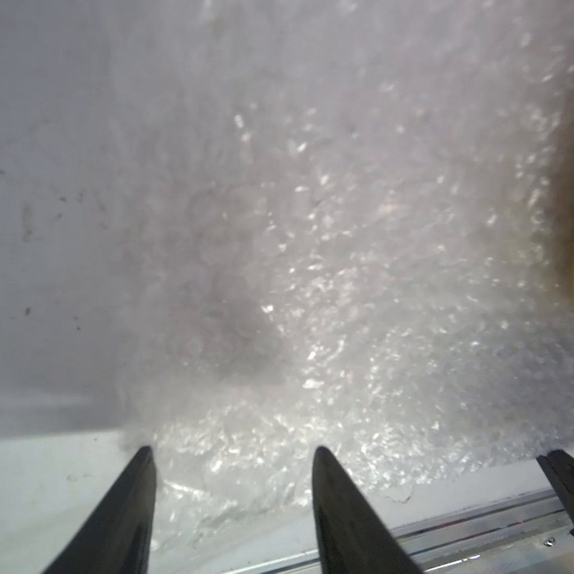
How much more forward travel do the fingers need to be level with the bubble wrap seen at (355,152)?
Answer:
The bubble wrap seen at (355,152) is 0.019 metres ahead.
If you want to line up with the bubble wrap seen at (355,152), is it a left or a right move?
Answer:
Going by the photo, right.
